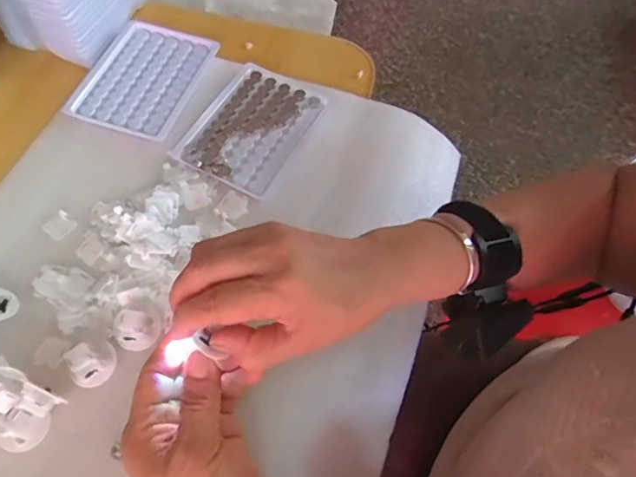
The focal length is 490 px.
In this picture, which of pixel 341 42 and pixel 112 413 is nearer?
pixel 112 413

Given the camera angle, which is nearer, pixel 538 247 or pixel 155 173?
pixel 538 247

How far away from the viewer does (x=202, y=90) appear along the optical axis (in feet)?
1.502

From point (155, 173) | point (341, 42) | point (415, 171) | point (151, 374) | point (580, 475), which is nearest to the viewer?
point (580, 475)

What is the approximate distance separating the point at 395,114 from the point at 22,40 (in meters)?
0.371

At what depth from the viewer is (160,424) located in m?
0.273

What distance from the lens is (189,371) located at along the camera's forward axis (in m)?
0.276

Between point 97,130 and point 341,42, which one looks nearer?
point 97,130

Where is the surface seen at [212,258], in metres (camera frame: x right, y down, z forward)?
(-0.057, 0.010, 0.260)

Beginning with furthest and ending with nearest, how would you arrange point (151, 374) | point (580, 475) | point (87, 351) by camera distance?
point (87, 351) → point (151, 374) → point (580, 475)

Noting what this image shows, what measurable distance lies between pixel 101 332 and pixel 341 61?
343 mm

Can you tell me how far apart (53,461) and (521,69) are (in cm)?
166.4

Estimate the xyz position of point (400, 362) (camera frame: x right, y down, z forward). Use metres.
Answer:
(0.064, 0.097, 0.377)

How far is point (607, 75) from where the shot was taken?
158.8cm

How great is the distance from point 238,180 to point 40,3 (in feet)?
0.778

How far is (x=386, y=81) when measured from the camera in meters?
1.488

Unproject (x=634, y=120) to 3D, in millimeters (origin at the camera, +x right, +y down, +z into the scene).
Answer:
(992, -368, 1525)

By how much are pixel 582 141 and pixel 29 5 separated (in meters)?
1.454

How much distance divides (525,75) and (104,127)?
4.865 ft

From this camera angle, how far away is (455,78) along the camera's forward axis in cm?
151.4

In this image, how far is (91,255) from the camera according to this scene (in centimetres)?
37.6

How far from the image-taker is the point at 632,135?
4.956 ft

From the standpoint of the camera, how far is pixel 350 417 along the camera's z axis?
356 millimetres
